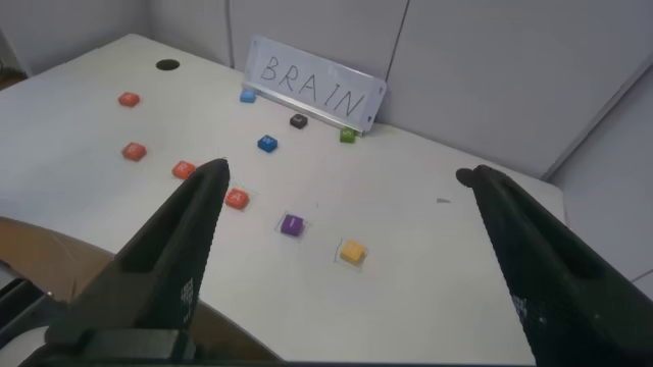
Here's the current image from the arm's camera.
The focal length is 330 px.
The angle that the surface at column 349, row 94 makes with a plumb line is 29°.
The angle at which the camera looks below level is 47°.
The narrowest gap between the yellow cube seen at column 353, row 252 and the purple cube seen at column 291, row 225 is 7.5 cm.
